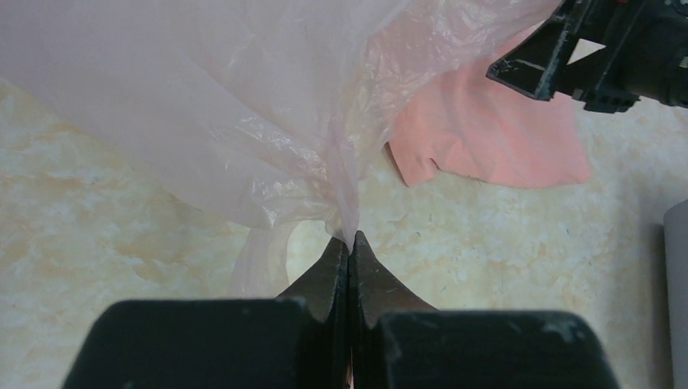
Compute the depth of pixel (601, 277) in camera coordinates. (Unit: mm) Pixel (601, 277) sits about 492 mm away.
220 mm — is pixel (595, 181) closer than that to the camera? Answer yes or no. no
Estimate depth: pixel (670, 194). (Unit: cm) That's 58.7 cm.
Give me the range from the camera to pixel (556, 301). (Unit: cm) Depth: 45.6 cm.
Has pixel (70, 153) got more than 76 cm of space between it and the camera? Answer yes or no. no
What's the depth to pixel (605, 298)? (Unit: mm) Depth: 486 mm.
